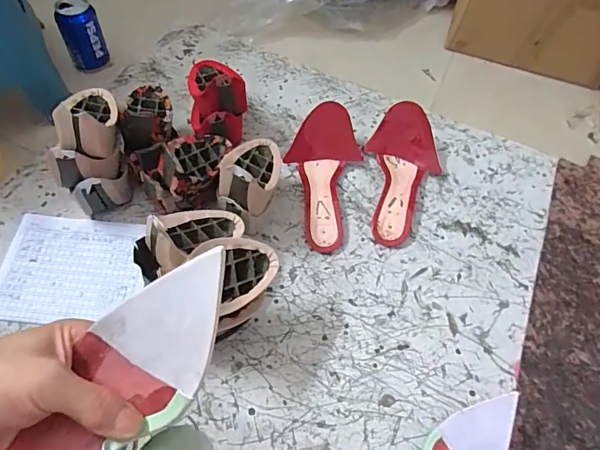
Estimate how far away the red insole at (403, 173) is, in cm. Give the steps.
Opposite edges: (394, 103), (407, 238)
True size across the line of sight ≈ 20.5 cm
Apparent size = √((407 - 394)² + (238 - 103)²) = 136 px
Focal length ≈ 450 px
Distance = focal length · true size / apparent size = 450 · 20.5 / 136 = 67.8 cm
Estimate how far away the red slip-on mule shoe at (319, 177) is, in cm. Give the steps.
Opposite edges: (306, 116), (342, 244)
True size across the line of sight ≈ 19.7 cm
Apparent size = √((342 - 306)² + (244 - 116)²) = 133 px
Distance = focal length · true size / apparent size = 450 · 19.7 / 133 = 66.7 cm
